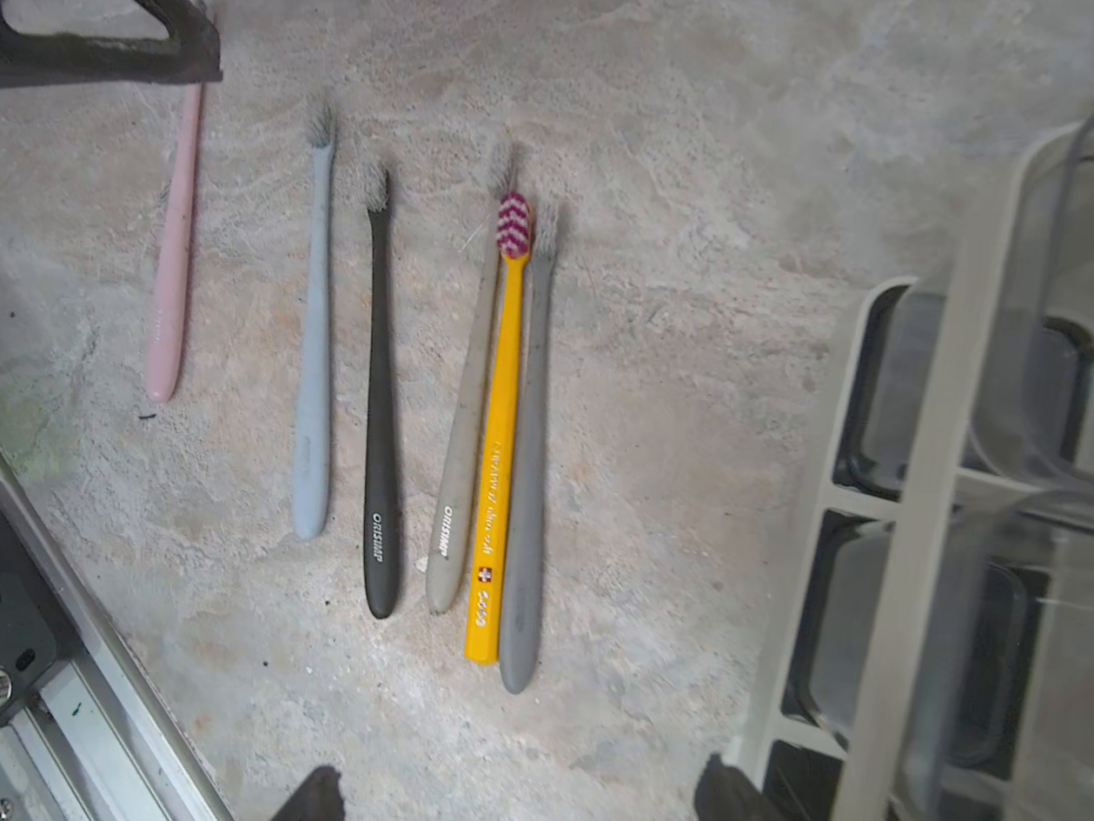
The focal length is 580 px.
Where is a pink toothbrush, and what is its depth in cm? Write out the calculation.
Position in the image: (162, 359)
Edges: (160, 402), (182, 121)
Span in the image = sqrt((182 - 160)^2 + (402 - 121)^2) = 282 px
True span: about 13.3 cm
Distance from the camera = focal length * true span / span in the image = 580 * 13.3 / 282 = 27.4 cm
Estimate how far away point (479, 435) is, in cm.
25.2
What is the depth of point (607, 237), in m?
0.253
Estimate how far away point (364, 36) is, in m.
0.284
